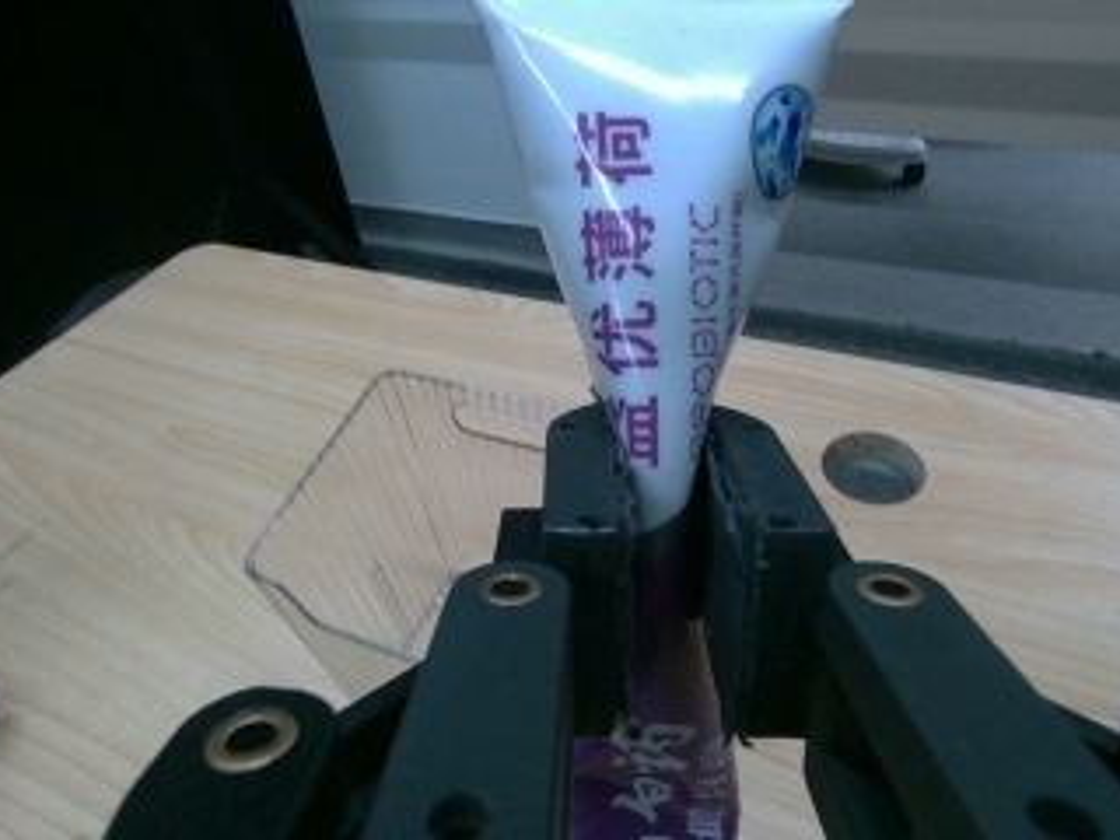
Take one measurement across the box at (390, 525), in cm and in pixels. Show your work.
Real span ≈ 10.4 cm
Opposite edges: (306, 638), (491, 392)
Apparent span = √((491 - 306)² + (638 - 392)²) = 308 px
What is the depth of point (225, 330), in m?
0.52
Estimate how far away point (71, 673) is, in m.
0.34
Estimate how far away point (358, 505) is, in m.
0.28
